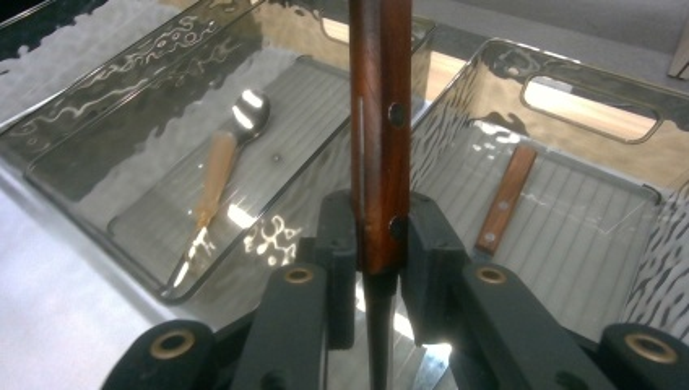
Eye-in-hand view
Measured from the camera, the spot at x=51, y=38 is 35.9 centimetres away.
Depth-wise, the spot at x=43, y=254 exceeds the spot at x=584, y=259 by 4.1 centimetres.
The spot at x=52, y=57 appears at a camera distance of 36.7 centimetres.
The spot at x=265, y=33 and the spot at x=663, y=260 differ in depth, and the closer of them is the spot at x=663, y=260.
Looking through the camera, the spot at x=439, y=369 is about 19.9 centimetres away.
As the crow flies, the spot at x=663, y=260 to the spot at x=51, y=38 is 54.2 centimetres.
